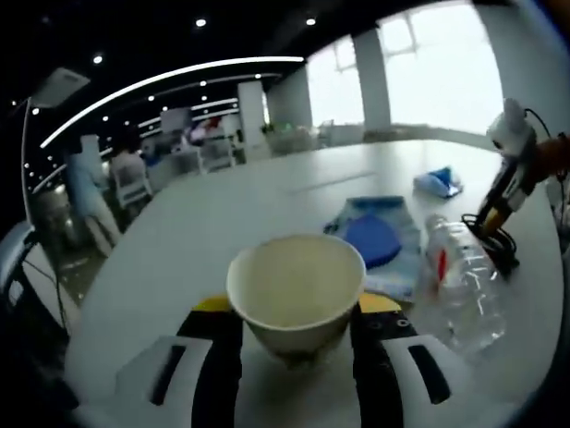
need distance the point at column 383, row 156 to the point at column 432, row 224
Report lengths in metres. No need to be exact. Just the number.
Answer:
0.66
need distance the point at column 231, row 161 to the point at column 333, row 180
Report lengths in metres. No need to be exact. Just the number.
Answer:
2.58
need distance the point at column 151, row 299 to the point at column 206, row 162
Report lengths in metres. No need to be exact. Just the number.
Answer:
2.82
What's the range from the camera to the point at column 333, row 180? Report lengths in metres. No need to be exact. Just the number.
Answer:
0.50
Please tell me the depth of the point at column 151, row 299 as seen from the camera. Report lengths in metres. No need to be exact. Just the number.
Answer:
0.18
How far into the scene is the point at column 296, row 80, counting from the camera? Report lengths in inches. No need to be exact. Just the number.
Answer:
165
